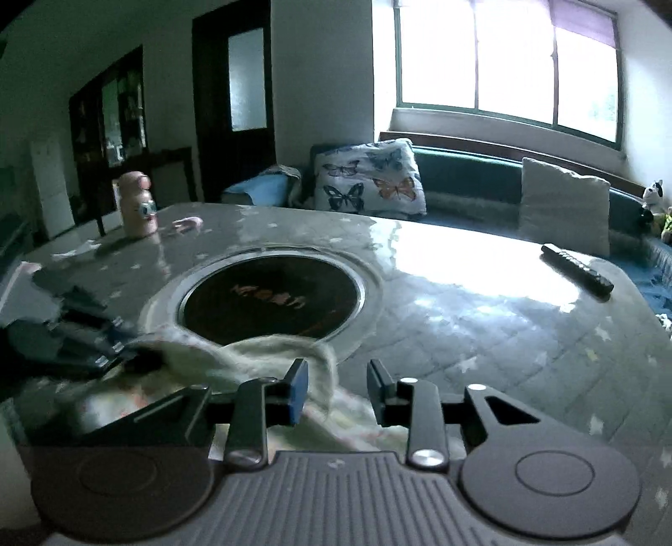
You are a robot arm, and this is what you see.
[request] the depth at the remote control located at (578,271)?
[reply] Close to 41.7 cm.
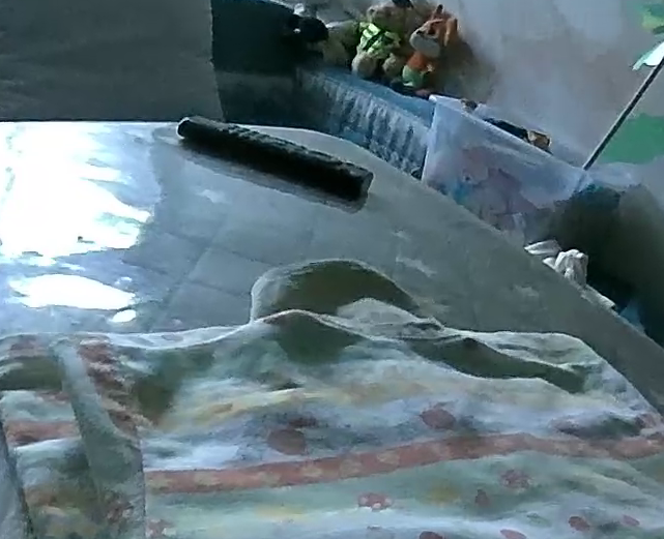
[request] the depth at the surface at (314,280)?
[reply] Close to 38.0 cm.
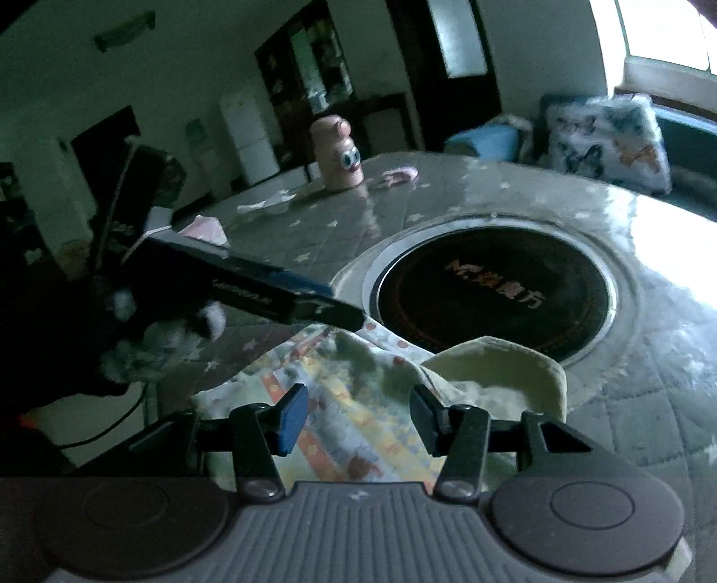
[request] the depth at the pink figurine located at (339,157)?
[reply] Close to 60.6 cm.
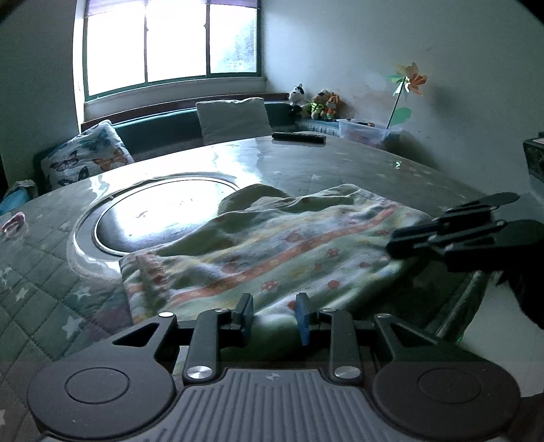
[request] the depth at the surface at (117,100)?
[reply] Close to 185.0 cm.
